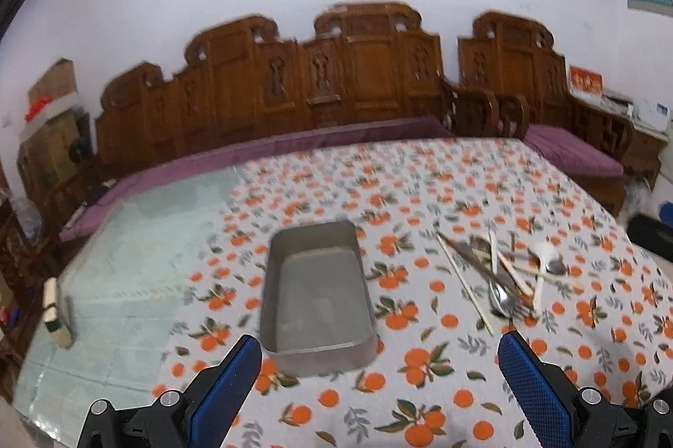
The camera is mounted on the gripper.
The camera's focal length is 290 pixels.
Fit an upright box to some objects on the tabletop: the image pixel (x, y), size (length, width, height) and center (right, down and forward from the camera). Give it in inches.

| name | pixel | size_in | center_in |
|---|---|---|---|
| gray metal tray | [317, 317] | [8.7, 5.1, 2.0] | [-1.1, 3.2, 14.1] |

